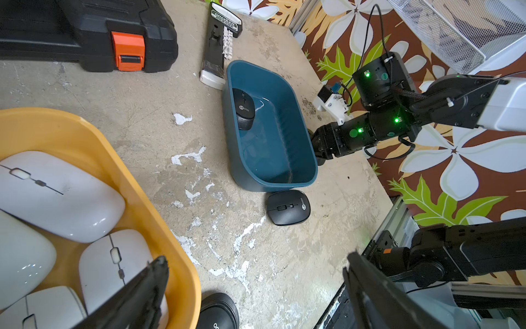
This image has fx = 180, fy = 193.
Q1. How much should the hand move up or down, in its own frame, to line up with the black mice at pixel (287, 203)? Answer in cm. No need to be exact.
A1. 12 down

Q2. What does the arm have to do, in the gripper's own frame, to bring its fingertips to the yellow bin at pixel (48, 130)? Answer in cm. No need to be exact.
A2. 21 left, 3 up, 11 forward

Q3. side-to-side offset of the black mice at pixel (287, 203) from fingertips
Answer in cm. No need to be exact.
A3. 5 right

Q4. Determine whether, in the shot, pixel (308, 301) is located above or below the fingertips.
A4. below

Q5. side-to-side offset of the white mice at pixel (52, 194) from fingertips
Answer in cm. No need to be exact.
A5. 20 left

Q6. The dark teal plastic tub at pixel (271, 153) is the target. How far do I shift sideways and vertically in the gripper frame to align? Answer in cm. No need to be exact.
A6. 2 right, 8 down

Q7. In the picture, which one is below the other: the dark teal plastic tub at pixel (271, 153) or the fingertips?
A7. the fingertips

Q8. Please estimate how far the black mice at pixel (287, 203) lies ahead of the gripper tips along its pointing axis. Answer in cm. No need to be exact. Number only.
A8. 20

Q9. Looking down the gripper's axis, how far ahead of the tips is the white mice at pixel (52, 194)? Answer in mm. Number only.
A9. 80

